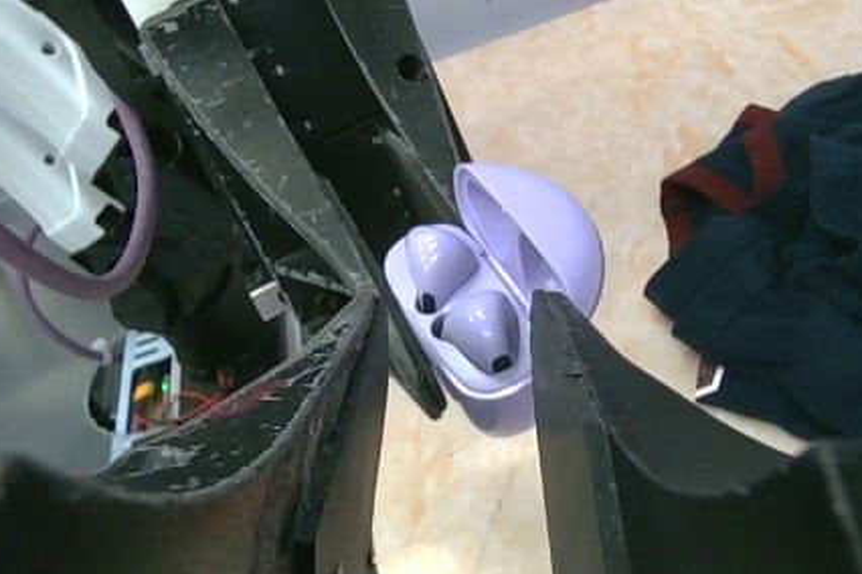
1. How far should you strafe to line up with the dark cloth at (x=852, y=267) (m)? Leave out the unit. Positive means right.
+0.185
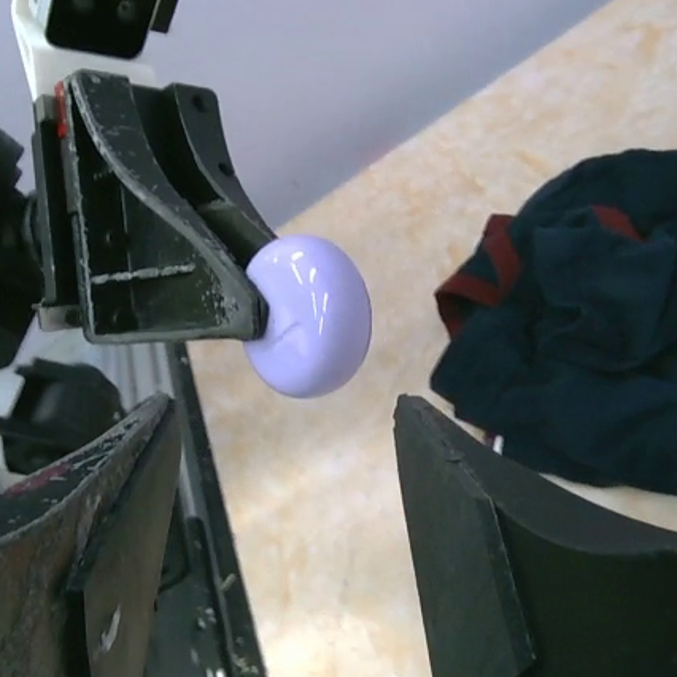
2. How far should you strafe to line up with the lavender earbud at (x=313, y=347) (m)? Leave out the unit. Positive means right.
+0.005
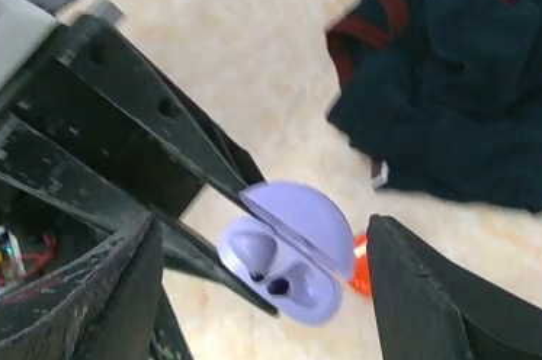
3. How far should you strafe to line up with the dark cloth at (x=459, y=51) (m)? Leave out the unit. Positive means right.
+0.132
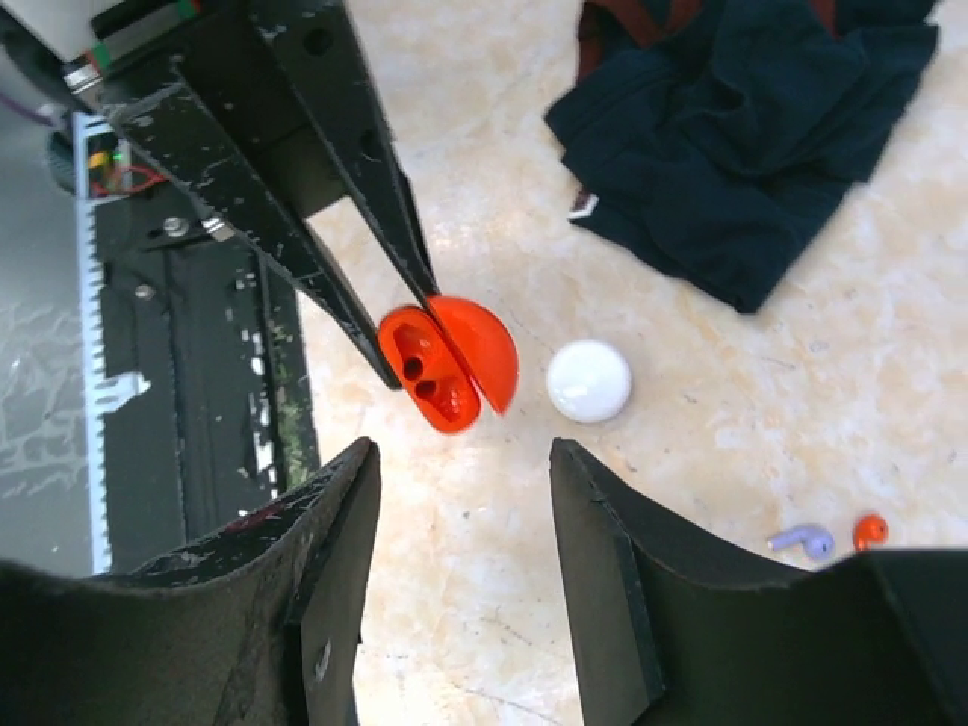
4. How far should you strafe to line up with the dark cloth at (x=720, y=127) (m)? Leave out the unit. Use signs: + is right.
+0.133
